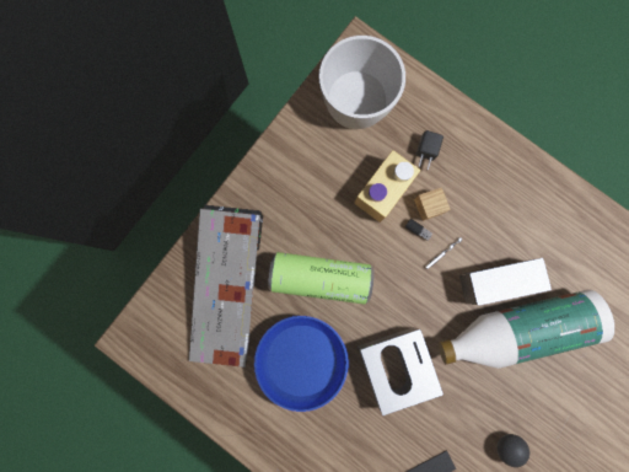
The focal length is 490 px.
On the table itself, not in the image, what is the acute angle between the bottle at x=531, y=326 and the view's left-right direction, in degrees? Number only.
13
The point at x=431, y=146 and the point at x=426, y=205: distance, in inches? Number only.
3.3
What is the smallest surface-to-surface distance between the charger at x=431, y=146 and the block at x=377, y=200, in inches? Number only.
0.5
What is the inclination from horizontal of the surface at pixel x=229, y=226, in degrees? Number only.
15
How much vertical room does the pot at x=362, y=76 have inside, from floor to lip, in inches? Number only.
2.9
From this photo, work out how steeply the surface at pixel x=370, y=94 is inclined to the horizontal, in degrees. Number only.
0
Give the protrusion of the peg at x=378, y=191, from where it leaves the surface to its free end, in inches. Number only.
0.5
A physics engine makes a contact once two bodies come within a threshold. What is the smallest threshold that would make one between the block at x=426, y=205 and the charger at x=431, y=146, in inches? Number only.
1.2
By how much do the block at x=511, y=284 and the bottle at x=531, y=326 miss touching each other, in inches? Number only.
0.5
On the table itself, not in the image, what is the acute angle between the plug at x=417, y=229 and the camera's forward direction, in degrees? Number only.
59
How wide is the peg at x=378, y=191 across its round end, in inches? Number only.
0.9
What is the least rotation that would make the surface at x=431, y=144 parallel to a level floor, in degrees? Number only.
0
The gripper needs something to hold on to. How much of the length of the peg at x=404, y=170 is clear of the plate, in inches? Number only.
0.7
